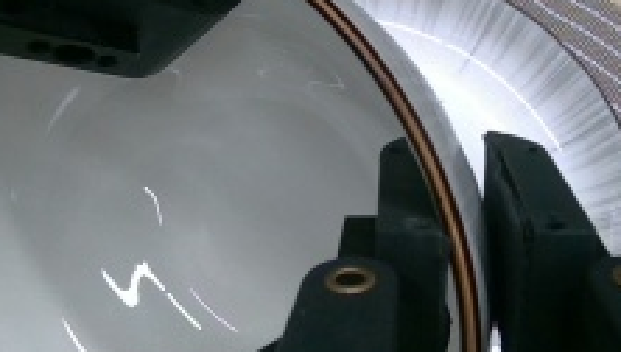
Operator: What's the straight distance from the spot at (267,275) over to the spot at (272,250), in centimeters? Format: JSON
Robot: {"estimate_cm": 0.6}
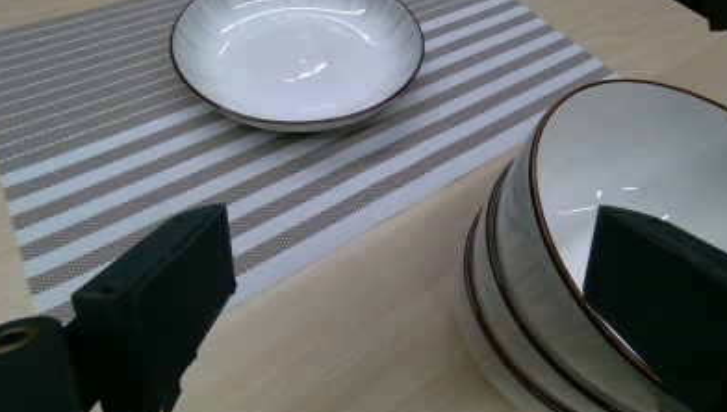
Operator: What's the straight distance from the spot at (460,173) over to the spot at (468,377), in centimeters? Format: JSON
Robot: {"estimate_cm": 13.1}
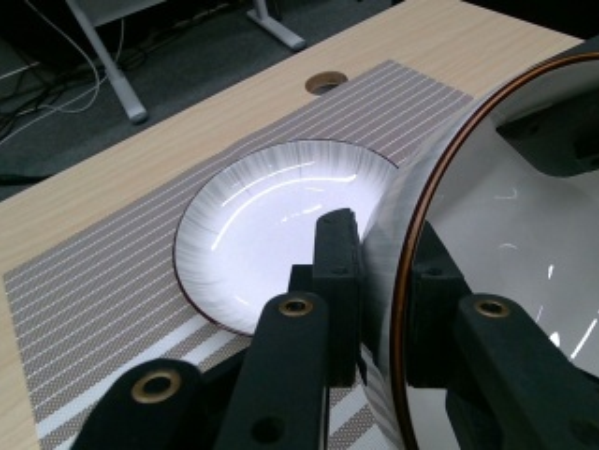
Operator: What's the straight distance from the spot at (221,40) over to the spot at (571,342), in centimeters? Format: JSON
Robot: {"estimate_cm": 225.2}
